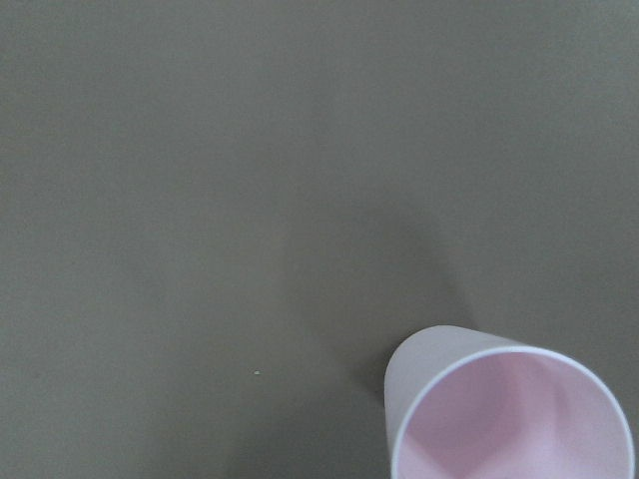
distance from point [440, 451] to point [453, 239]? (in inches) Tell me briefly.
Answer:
Close to 4.1 in.
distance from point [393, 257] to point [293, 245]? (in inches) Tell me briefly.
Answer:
Close to 2.0 in.
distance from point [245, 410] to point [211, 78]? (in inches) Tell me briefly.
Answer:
Close to 6.4 in.
